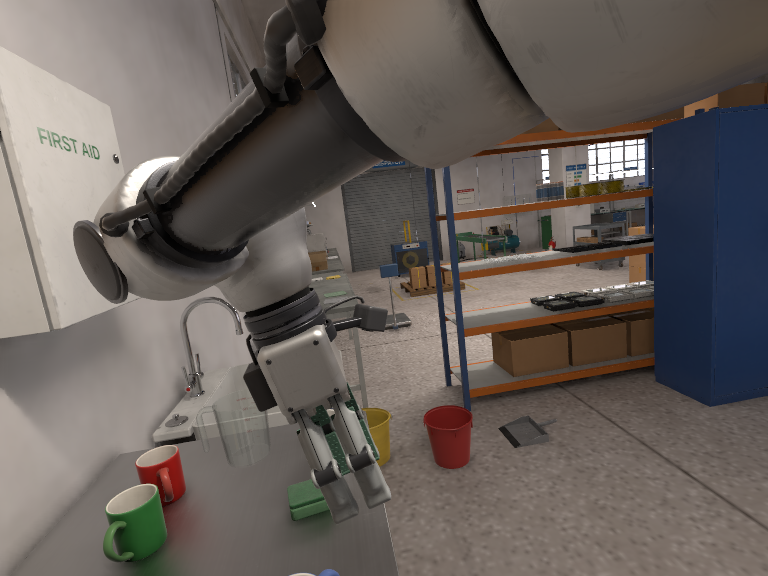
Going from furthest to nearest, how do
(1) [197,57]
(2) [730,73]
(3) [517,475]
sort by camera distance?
(1) [197,57]
(3) [517,475]
(2) [730,73]

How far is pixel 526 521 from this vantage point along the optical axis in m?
1.840

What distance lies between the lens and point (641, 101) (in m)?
0.088

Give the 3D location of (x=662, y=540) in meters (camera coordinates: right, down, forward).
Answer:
(1.136, 1.030, 1.657)

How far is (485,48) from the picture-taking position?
0.296 feet

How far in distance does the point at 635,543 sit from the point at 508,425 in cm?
101.8

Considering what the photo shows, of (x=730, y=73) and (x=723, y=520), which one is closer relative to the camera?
(x=730, y=73)

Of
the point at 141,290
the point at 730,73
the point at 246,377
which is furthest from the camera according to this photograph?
the point at 246,377

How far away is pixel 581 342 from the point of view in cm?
305.4

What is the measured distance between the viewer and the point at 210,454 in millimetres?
1005

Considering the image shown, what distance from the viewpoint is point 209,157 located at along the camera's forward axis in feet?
0.544

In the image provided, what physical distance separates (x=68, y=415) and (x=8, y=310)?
0.341 m

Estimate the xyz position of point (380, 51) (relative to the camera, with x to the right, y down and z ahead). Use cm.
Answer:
(-0.1, -5.7, 9.8)

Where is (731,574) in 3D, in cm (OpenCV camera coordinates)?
(126.7, 104.4, 148.1)

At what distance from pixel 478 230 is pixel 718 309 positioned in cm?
973.2

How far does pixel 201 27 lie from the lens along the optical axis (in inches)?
103.65

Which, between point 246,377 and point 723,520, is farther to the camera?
point 723,520

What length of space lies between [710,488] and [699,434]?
505 mm

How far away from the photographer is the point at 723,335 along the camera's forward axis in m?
2.505

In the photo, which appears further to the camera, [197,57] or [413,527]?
[197,57]

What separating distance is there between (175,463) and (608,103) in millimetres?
974

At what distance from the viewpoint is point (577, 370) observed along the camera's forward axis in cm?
300.2

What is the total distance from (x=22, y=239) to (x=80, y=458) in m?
0.540
